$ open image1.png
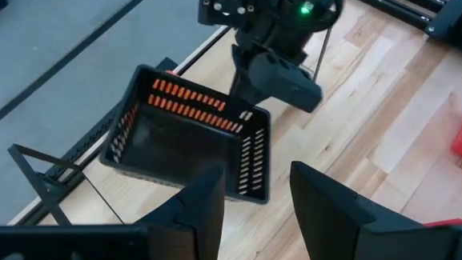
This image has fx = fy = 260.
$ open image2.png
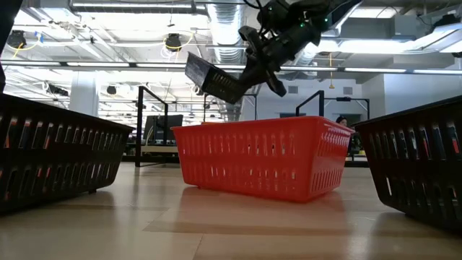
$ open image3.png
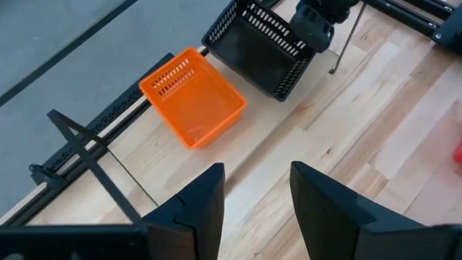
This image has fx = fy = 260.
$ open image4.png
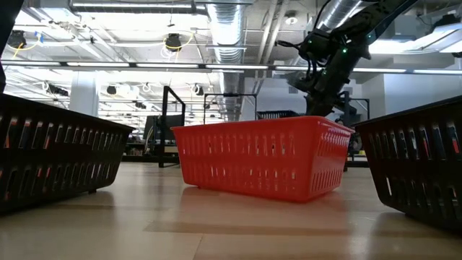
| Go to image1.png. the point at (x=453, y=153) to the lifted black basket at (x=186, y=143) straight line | 43.7 cm. |
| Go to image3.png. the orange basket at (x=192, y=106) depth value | 47.9 cm. |
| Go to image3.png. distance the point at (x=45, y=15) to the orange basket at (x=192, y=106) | 207.4 cm. |
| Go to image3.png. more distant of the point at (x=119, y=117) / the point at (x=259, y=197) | The point at (x=119, y=117). |
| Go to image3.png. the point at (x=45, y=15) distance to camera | 189.3 cm. |
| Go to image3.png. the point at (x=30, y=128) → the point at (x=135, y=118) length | 146.1 cm. |
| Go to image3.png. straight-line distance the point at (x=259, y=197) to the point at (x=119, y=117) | 31.0 cm. |
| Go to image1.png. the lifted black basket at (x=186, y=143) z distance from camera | 30.1 cm. |
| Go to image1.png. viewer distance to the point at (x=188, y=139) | 30.4 cm. |
